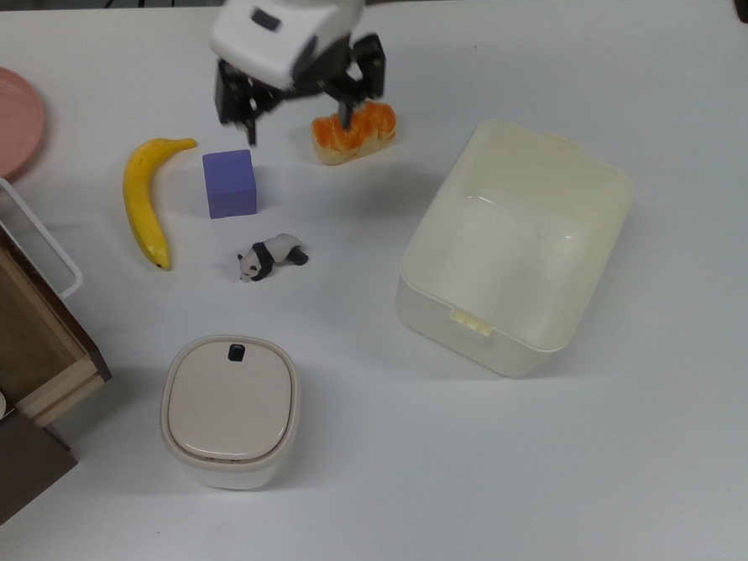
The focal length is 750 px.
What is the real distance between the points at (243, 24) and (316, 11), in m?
0.051
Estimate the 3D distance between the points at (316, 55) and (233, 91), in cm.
9.0
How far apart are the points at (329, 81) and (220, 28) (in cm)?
14.5
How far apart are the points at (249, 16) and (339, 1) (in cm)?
6.3
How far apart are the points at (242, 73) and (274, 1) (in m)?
0.115
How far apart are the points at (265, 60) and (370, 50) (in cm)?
15.5
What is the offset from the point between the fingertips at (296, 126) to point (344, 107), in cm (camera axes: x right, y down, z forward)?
4.5, -1.3, -2.3
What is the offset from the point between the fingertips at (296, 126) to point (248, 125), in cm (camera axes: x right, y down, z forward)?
-4.3, 0.7, -3.8
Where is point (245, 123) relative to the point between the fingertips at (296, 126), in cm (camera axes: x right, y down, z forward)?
-4.6, 0.5, -3.6
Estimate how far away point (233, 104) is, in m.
0.648
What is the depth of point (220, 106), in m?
0.664
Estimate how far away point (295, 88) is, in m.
0.634
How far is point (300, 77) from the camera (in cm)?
59.6
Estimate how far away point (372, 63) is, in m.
0.638
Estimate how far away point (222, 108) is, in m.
0.649
